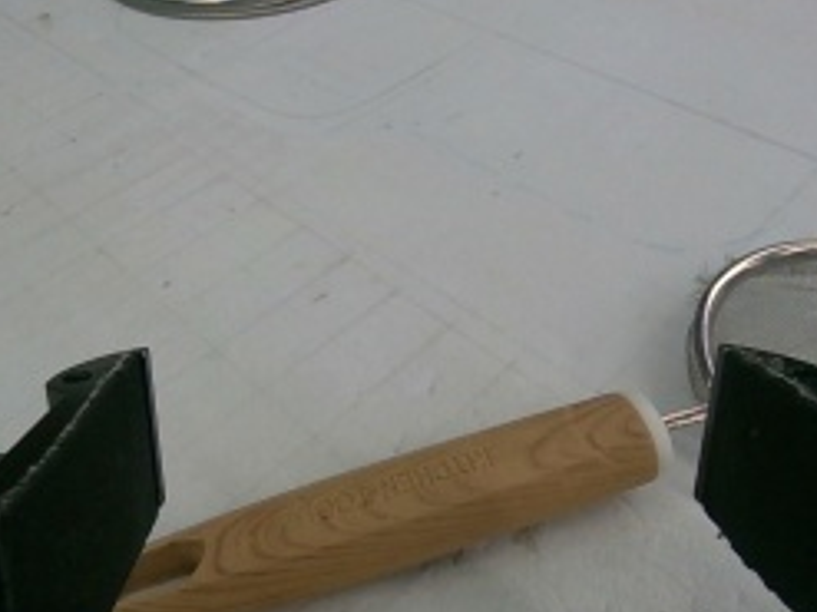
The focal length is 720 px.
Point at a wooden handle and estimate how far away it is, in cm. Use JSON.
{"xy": [398, 511], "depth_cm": 13.4}
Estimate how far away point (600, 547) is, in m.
0.143
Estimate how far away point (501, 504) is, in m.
0.136
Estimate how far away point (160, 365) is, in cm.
18.4
